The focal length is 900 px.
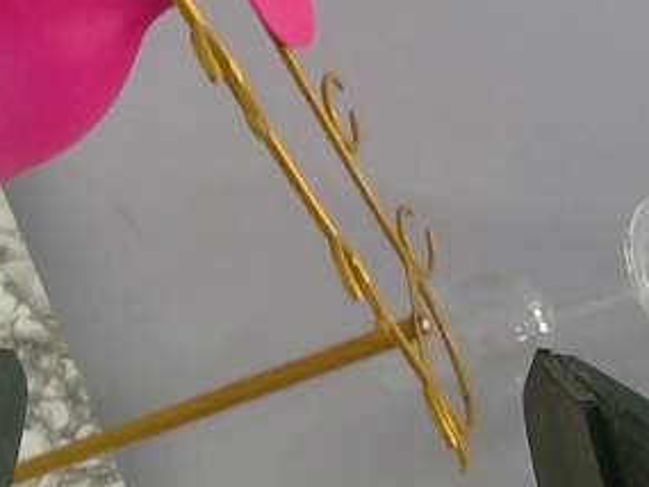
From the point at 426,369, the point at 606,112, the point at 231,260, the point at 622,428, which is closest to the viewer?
the point at 622,428

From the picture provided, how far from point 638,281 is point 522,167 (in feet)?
0.857

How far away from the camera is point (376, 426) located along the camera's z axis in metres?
0.678

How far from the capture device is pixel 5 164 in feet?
1.183

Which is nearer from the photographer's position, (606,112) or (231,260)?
(606,112)

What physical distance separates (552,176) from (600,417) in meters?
0.518

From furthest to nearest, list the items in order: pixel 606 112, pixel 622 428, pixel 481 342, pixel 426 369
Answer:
pixel 606 112 > pixel 481 342 > pixel 426 369 > pixel 622 428

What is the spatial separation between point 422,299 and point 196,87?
0.345 metres

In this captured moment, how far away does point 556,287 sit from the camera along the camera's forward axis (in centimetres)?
62.4

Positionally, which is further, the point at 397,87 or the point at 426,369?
the point at 397,87

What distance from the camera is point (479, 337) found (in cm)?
43.7

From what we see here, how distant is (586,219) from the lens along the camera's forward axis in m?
0.611

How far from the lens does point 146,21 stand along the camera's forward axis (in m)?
0.343

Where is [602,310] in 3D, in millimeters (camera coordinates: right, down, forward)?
(192, 46, 617)

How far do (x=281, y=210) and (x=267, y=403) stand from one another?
0.504ft

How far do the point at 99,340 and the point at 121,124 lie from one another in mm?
177

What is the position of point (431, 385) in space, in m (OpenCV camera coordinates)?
(0.039, 0.052, 0.323)

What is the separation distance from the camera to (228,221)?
68.6 centimetres

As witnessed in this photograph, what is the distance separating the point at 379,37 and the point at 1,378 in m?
0.533

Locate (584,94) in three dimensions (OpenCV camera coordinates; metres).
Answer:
(0.173, -0.100, 0.600)

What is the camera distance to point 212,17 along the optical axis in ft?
2.185

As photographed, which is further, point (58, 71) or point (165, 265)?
point (165, 265)

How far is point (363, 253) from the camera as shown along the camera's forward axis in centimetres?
66.2
